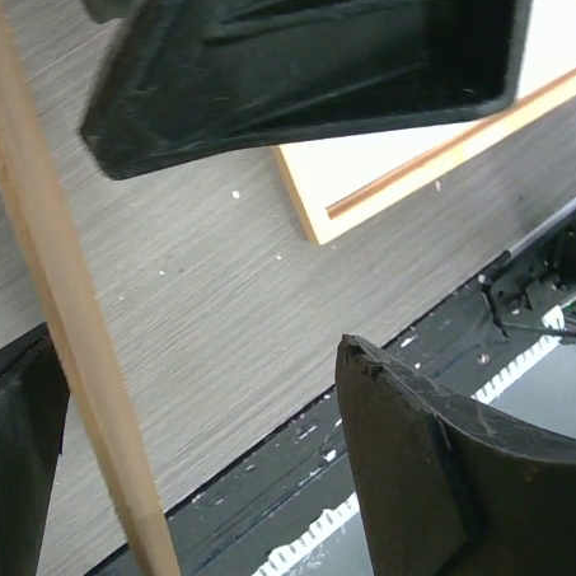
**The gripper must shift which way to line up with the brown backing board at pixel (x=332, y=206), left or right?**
right

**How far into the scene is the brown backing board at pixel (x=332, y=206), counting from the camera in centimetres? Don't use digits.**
forty-four centimetres

